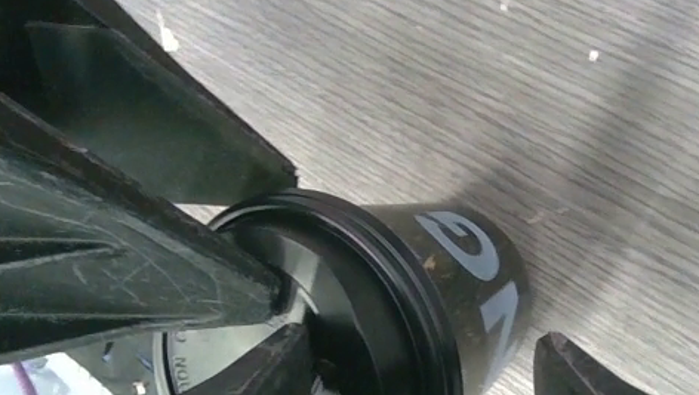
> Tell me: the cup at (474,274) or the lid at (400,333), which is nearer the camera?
The lid.
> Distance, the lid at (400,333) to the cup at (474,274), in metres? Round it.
~0.05 m.
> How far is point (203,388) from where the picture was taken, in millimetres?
~105 mm.
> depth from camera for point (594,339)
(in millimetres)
~206 mm.
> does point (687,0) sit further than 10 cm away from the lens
Yes.
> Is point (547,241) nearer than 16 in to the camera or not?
Yes.
